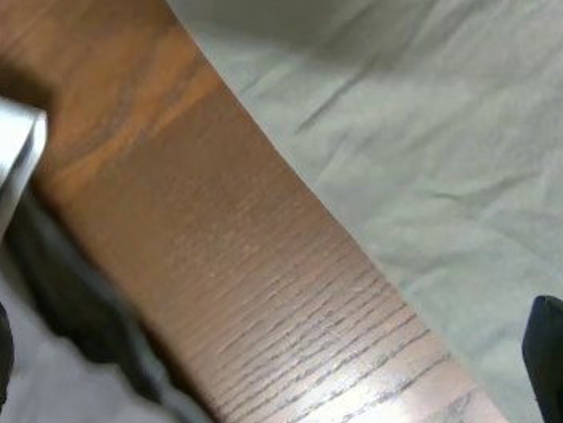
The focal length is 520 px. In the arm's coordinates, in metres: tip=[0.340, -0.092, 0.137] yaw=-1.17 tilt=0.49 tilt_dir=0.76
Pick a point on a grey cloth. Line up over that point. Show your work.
Grey cloth: at (484, 31)
Going straight down, the gripper lands at: (323, 237)
Error right in the picture ≈ 0.065 m
Error up in the picture ≈ 0.087 m
Picture right, in the arm's axes = (cos(yaw), sin(yaw)) = (cos(-1.17), sin(-1.17)) = (0.390, -0.921)
Picture up, in the arm's axes = (-sin(yaw), cos(yaw)) = (0.921, 0.390)
Move = error right · picture right + error up · picture up = 0.065 · (0.390, -0.921) + 0.087 · (0.921, 0.390) = (0.105, -0.026) m
New position = tip + move = (0.340, -0.092) + (0.105, -0.026) = (0.445, -0.118) m
Length of the move = √(0.105² + (-0.026)²) = 0.108 m
Lined up to begin with (within 0.02 m)? 0.108 ≥ 0.02, so no
